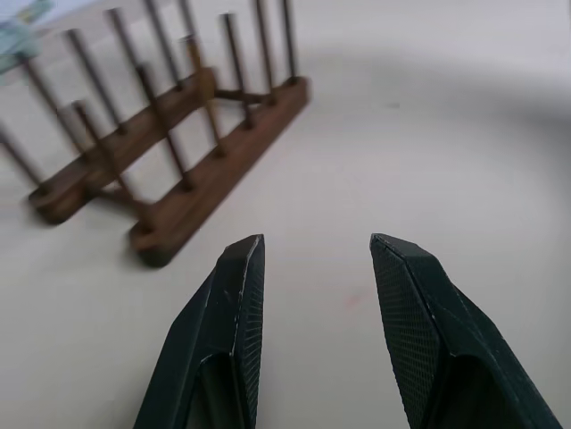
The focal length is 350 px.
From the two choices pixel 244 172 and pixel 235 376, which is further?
pixel 244 172

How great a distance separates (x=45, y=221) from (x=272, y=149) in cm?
17.0

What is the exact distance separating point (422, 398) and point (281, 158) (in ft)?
0.692

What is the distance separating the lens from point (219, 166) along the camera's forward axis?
0.239m

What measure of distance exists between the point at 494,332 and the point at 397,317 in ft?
0.074

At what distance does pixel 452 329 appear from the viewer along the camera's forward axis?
0.064 m

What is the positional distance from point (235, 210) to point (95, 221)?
0.097 meters

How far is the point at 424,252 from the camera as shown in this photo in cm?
8.3

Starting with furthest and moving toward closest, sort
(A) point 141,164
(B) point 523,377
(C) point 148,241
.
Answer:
(A) point 141,164, (C) point 148,241, (B) point 523,377

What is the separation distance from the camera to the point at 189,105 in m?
0.323

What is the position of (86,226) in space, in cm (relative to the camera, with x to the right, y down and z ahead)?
(-13.4, 0.7, 23.5)

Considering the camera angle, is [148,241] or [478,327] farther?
[148,241]

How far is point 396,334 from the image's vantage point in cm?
8.4

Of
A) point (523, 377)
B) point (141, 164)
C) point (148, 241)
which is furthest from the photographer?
point (141, 164)

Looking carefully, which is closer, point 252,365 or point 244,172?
point 252,365

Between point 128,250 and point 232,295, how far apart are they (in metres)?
0.166

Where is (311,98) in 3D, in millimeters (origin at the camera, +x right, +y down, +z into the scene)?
(24, -105, 316)

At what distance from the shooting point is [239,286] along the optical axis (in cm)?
7.4

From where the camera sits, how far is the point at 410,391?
75 millimetres

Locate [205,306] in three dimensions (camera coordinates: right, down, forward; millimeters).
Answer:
(-16, 18, 71)

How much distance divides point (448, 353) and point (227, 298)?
4.2cm

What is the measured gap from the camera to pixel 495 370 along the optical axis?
59 mm

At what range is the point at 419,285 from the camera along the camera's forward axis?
0.073m
